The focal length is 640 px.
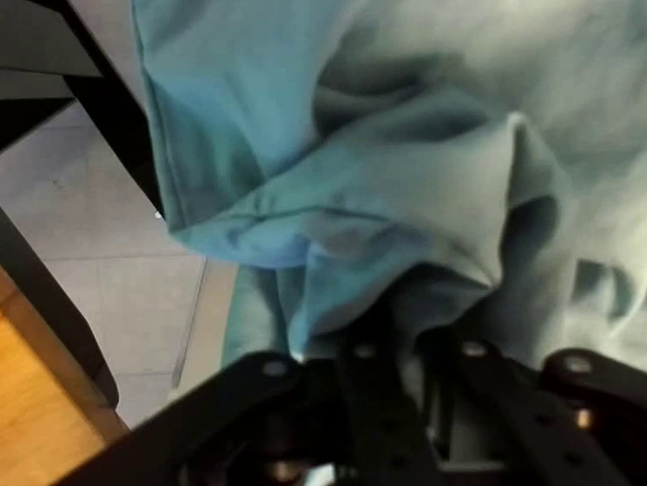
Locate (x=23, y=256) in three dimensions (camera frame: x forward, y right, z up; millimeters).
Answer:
(347, -169, -7)

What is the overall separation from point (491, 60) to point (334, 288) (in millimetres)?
68

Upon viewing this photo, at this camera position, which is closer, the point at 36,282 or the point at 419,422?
the point at 419,422

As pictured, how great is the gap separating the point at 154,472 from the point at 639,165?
13.3cm

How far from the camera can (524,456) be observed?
9.4 centimetres

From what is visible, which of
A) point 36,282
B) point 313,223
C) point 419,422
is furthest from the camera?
point 36,282

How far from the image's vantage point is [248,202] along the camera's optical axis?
141mm

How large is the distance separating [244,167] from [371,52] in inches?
1.53

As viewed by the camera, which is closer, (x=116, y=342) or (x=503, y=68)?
(x=503, y=68)

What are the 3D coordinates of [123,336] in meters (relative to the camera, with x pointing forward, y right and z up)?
(1.187, -0.381, -0.179)

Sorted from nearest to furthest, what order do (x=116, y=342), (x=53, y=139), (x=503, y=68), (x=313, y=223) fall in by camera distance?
(x=313, y=223)
(x=503, y=68)
(x=53, y=139)
(x=116, y=342)

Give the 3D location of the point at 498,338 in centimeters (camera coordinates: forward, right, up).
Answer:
(14.7, 3.9, -2.2)

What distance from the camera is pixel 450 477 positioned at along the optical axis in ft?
0.316

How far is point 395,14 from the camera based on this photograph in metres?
0.143

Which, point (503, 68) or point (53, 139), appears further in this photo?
point (53, 139)

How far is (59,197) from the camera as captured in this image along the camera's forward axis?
3.622ft

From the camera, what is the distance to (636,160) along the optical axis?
161 millimetres

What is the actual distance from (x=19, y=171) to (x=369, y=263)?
1.105 meters

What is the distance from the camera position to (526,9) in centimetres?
15.1

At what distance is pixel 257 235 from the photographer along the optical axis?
5.45 inches

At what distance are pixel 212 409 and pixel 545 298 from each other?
0.079 m

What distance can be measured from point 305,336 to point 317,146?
0.041 m

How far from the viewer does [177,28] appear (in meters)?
0.146
